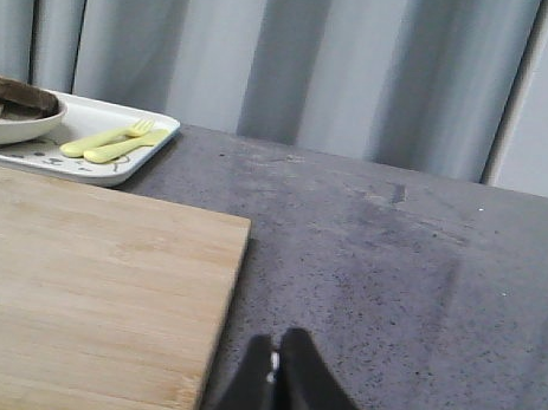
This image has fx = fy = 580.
What distance is point (150, 320) from the camera at?

around 11.0 inches

More than 50 inches between the camera and point (123, 12)? Write 1 for yes and 0 for no.

0

Identify whichever of point (316, 174) and point (188, 183) lies farther from the camera.

point (316, 174)

From where this photo was taken, how far away is point (340, 91)?

around 30.1 inches

